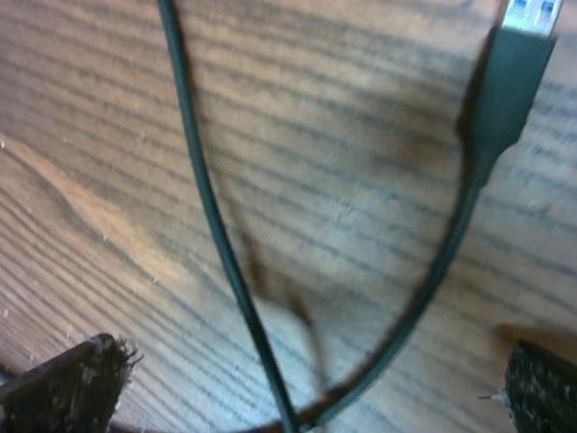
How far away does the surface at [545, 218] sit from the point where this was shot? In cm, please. 9.3 cm
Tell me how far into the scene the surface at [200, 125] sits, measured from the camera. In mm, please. 124 mm
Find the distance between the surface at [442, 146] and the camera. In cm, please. 10.0 cm
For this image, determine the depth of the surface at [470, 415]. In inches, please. 4.1 in
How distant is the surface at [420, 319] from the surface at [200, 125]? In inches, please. 3.4 in
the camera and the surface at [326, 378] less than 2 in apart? No
